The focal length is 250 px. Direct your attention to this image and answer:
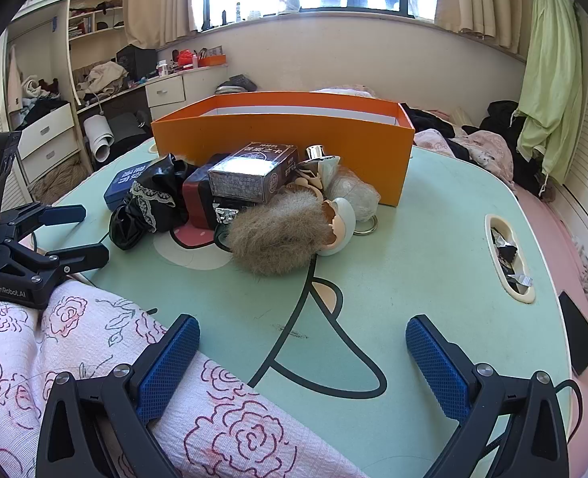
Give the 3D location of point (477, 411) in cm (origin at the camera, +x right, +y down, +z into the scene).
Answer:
(5.0, 4.6, 4.1)

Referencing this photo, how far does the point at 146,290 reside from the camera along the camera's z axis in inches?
5.95

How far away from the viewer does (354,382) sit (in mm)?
107

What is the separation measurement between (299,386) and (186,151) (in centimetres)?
24.6

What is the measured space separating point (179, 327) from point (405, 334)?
121mm

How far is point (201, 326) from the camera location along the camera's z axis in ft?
0.434

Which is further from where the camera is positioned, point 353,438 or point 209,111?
point 209,111

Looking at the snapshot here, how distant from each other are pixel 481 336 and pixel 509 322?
0.117ft

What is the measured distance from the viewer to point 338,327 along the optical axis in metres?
0.133

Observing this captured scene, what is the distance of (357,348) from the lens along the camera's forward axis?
0.400 feet

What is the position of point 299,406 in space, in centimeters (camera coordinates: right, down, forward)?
(0.2, 7.9, 9.8)

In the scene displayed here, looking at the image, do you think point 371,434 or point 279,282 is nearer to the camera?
point 371,434

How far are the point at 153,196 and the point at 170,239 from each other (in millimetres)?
39

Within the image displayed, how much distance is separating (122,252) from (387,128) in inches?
9.71

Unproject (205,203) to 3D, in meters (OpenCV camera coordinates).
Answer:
(-0.066, -0.026, 0.174)

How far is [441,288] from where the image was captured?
15.1 cm

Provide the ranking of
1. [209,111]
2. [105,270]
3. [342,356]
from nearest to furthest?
1. [342,356]
2. [105,270]
3. [209,111]

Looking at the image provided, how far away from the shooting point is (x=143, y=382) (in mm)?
61

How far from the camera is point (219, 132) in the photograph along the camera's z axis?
0.708ft

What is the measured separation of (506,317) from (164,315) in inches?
9.38

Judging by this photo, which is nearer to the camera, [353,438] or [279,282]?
[353,438]

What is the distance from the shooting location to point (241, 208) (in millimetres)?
159

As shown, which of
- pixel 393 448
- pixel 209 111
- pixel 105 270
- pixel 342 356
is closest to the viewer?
pixel 393 448
